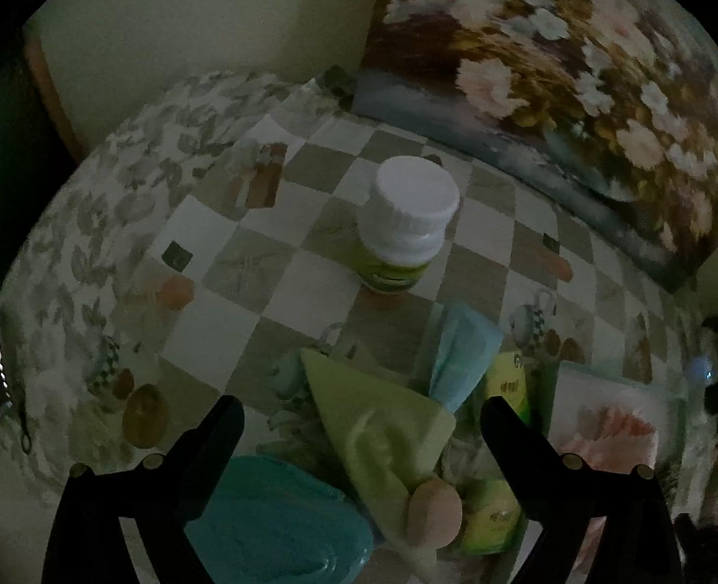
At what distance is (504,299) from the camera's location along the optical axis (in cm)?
24.5

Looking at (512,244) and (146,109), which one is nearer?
(512,244)

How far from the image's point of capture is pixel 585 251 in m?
0.284

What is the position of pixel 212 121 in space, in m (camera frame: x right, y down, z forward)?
(-0.193, -0.232, 0.319)

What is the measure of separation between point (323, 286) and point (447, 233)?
126 millimetres

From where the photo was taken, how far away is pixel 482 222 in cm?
27.9

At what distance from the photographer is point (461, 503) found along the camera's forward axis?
0.536 feet

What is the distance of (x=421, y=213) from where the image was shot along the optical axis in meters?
0.148

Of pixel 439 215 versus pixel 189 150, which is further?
pixel 189 150

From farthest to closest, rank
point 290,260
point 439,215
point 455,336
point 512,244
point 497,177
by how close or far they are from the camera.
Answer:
point 497,177, point 512,244, point 290,260, point 455,336, point 439,215

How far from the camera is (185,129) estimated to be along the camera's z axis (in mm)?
311

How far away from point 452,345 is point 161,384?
212 millimetres

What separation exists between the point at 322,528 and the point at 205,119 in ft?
1.475

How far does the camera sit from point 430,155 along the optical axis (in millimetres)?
314

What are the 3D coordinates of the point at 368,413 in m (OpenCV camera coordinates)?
(0.006, 0.074, 0.172)

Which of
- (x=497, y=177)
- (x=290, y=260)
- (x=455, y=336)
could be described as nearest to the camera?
(x=455, y=336)

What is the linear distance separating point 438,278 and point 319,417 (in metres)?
0.146

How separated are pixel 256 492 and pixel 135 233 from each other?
274mm

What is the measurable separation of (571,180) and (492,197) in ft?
0.400

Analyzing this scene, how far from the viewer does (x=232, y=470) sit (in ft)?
0.347

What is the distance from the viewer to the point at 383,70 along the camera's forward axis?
0.925 feet

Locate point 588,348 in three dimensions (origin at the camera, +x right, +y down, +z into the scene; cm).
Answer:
(23.3, 5.2, 23.3)

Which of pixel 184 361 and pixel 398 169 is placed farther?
pixel 184 361
